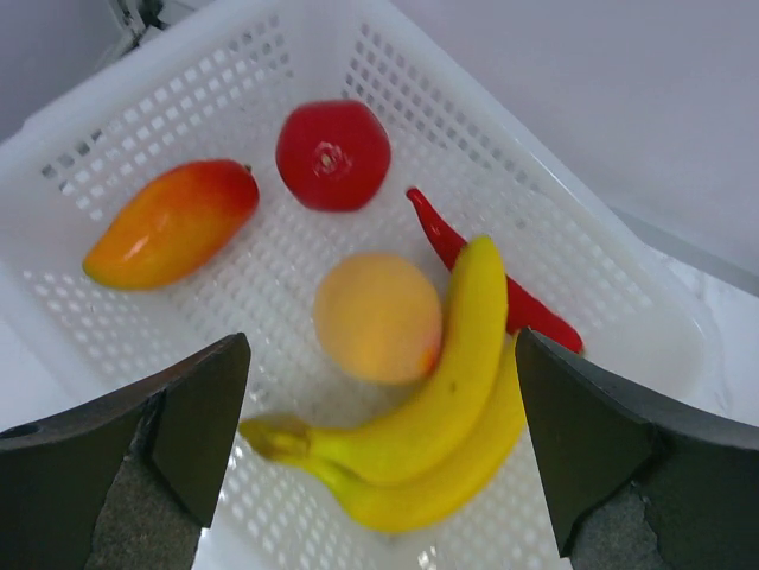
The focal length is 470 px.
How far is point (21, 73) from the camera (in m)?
0.34
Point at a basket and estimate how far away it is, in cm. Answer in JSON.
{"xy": [107, 333], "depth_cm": 27.9}
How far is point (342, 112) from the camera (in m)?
0.29
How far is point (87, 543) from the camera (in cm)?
7.1
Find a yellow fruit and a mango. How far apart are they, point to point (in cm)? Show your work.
Yellow fruit: at (401, 444), depth ≈ 26.2 cm
Mango: at (187, 213), depth ≈ 27.8 cm
Difference across the image ≈ 18.4 cm
Depth difference = 27.8 - 26.2 = 1.6 cm
Distance = √(difference across the image² + depth difference²) = √(18.4² + 1.6²) = 18.5 cm
